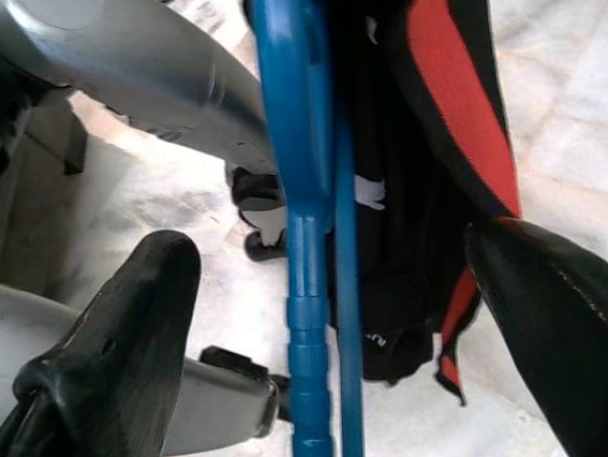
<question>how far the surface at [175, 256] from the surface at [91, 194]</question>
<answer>Approx. 91.2 cm.</answer>
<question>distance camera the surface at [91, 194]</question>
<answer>Approx. 89.5 cm.</answer>
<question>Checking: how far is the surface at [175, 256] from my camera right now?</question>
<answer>Approx. 9.0 cm.</answer>
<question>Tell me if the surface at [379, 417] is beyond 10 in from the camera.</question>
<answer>Yes.</answer>
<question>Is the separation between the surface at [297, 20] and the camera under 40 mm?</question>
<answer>No.</answer>
